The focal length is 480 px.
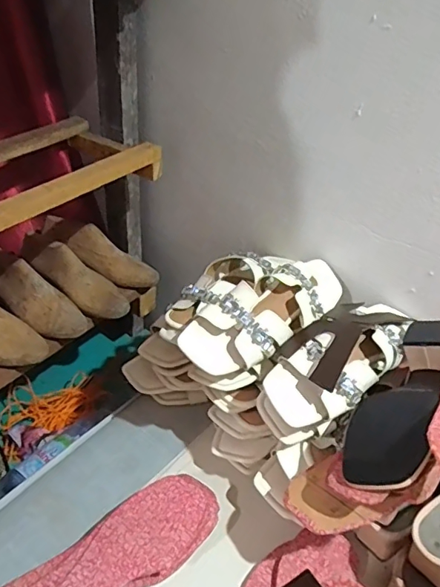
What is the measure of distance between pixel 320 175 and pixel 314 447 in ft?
1.180

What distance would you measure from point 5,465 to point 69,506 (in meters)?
0.240

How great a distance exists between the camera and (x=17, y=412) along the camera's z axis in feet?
2.801

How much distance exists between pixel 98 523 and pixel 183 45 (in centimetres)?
65.7

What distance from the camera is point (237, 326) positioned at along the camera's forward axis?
577 millimetres

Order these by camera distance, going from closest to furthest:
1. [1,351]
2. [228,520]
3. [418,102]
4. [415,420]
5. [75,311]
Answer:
[415,420] → [418,102] → [228,520] → [1,351] → [75,311]

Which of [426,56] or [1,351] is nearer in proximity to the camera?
[426,56]

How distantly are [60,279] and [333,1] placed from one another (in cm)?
55.4

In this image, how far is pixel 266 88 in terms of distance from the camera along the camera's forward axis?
26.31 inches

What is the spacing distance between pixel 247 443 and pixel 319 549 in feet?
0.474

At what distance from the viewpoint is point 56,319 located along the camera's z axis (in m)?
0.750

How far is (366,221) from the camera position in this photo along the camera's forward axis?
0.655 meters

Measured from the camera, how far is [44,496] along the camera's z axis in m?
0.606

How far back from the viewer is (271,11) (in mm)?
610

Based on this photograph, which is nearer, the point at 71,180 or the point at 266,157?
the point at 71,180

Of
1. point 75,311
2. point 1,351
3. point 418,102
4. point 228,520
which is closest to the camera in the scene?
point 418,102

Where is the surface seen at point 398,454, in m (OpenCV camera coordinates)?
(0.170, 0.153, 0.469)

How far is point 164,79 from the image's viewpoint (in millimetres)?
776

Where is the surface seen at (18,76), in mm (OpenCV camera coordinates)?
(-398, -428, 943)

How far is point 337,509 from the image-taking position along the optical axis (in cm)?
49.1

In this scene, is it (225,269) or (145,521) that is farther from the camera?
(225,269)

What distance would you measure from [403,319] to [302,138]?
0.281 m

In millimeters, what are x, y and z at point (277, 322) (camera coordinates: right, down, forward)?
(70, 36, 593)
